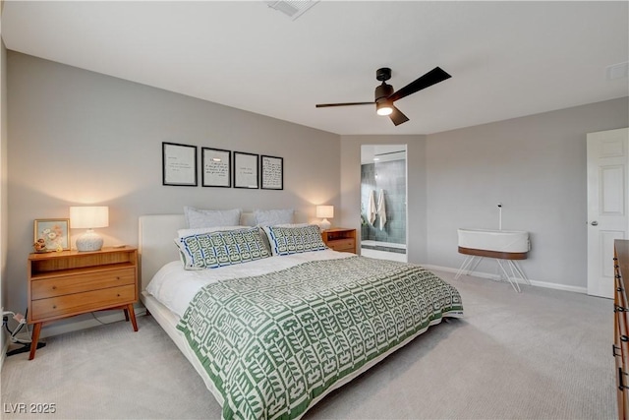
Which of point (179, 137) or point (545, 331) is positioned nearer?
point (545, 331)

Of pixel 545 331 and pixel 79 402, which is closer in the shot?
pixel 79 402

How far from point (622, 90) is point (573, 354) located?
10.2 ft

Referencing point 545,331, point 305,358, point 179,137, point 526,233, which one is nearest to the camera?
point 305,358

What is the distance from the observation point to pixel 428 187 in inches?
206

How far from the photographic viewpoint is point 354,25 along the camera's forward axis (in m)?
2.03

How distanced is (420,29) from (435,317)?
2.33 metres

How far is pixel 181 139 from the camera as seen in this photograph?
326 centimetres

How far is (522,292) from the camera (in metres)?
3.74

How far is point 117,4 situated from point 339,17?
146cm

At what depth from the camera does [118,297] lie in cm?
250

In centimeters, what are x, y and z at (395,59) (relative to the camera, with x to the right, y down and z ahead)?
(72, -134, 249)

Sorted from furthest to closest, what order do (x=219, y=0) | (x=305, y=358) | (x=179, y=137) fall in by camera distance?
(x=179, y=137) > (x=219, y=0) > (x=305, y=358)

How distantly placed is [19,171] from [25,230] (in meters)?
0.51

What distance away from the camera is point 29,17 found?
1.95 meters

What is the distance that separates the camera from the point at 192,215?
123 inches

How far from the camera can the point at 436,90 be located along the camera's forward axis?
3.15m

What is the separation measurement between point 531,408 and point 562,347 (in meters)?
1.04

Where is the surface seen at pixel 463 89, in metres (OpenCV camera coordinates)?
(1.66, -1.35, 3.13)

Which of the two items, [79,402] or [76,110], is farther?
[76,110]

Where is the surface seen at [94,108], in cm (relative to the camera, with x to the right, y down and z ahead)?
(-215, -99, 274)

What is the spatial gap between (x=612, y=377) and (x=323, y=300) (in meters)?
2.00

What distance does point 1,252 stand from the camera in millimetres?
2148
